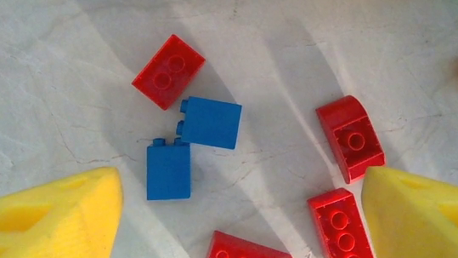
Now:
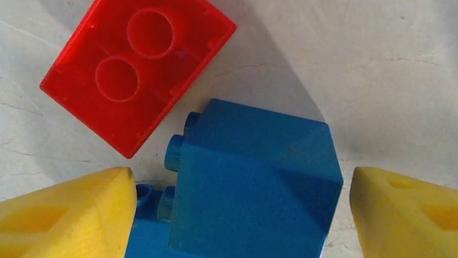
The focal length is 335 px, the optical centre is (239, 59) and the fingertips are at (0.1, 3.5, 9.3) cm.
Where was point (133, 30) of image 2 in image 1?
[169, 62]
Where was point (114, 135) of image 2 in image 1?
[159, 102]
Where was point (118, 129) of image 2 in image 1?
[161, 99]
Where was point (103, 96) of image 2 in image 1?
[156, 87]
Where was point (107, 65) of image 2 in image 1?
[158, 75]
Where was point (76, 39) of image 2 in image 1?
[149, 66]
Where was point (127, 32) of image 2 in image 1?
[167, 63]
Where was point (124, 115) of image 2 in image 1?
[163, 94]
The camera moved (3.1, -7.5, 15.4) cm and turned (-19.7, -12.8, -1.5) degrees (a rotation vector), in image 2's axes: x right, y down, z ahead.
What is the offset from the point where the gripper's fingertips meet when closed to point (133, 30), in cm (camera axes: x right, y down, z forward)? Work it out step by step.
Match in image 1: (169, 62)
Lens distortion: small
With the camera's turn undone = (169, 62) rotated by (19.7, 12.8, 1.5) degrees = (245, -58)
Disparity in x = 245 - 133 = 112 px
Pixels from centre = 245 - 239 = 6 px
Depth = (focal length * move right - pixels from centre * move ahead) / disparity = (335 * 3.1 - 6 * 15.4) / 112 = (1038.5 - 92.4) / 112 = 946.1 / 112 = 8.4 cm
Right of the camera = (x - centre x) * depth / focal length = (133 - 239) * 8.4 / 335 = -2.7 cm
Down from the camera = (y - centre y) * depth / focal length = (30 - 59) * 8.4 / 335 = -0.7 cm
Offset = (right, down, depth) - fingertips = (-2.7, -0.7, 8.4) - (0.1, 3.5, 9.3) = (-2.8, -4.2, -0.9) cm
Between the fingers? no
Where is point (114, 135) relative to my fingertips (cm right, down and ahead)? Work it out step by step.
Match in image 1: (159, 102)
Lens distortion: small
With the camera's turn undone = (159, 102) rotated by (19.7, 12.8, 1.5) degrees = (236, -16)
Disparity in y = -16 - 135 = -151 px
Pixels from centre = -16 - 59 = -75 px
Depth = (focal length * move down - pixels from centre * move ahead) / disparity = (335 * (-7.5) - (-75) * 15.4) / (-151) = (-2512.5 - (-1155)) / (-151) = -1357.5 / (-151) = 9.0 cm
Right of the camera = (x - centre x) * depth / focal length = (114 - 239) * 9.0 / 335 = -3.4 cm
Down from the camera = (y - centre y) * depth / focal length = (135 - 59) * 9.0 / 335 = 2.0 cm
Offset = (right, down, depth) - fingertips = (-3.4, 2.0, 9.0) - (0.1, 3.5, 9.3) = (-3.5, -1.5, -0.3) cm
Between the fingers? maybe
